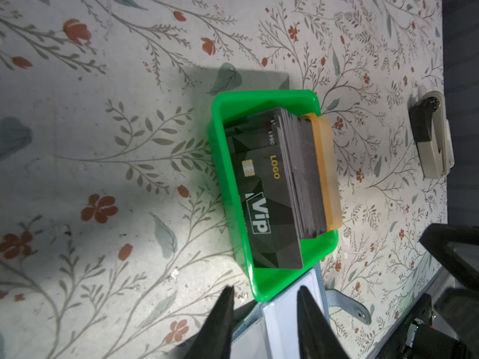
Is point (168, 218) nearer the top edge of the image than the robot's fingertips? yes
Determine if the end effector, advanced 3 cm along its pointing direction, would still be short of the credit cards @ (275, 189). yes
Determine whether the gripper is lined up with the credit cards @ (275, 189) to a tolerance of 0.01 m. no
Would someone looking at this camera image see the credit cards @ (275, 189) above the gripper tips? yes
